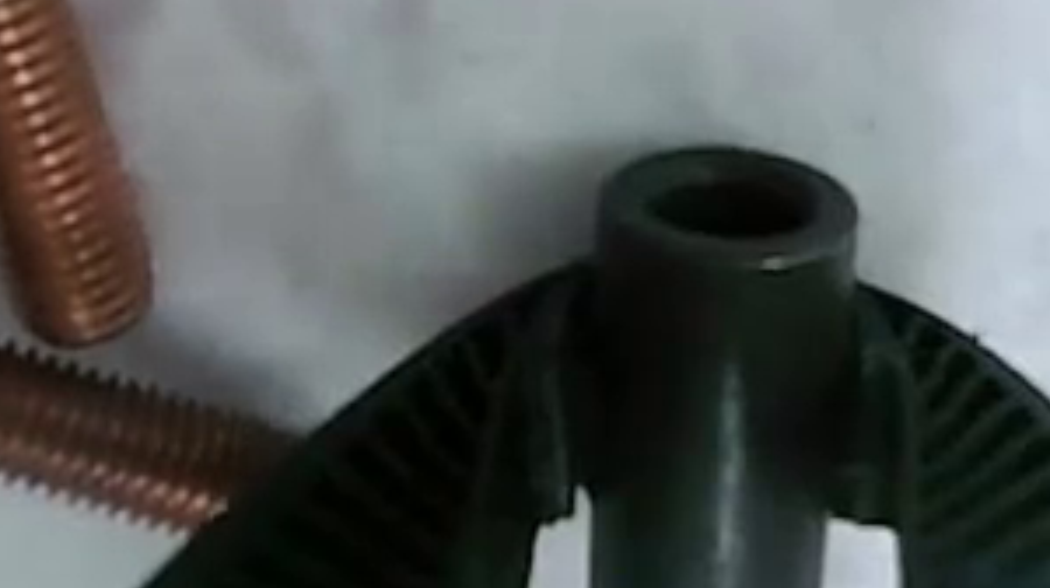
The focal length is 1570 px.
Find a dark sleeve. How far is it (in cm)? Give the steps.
Position in the image: (719, 411)
Opposite edges: (599, 406), (850, 413)
Apparent size = sqrt((850 - 599)^2 + (413 - 406)^2) = 251 px
Physical size: about 1.8 cm
Distance from the camera = focal length * physical size / apparent size = 1570 * 1.8 / 251 = 11.3 cm
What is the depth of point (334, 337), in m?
0.120
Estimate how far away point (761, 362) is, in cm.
11.0
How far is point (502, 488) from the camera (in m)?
0.103
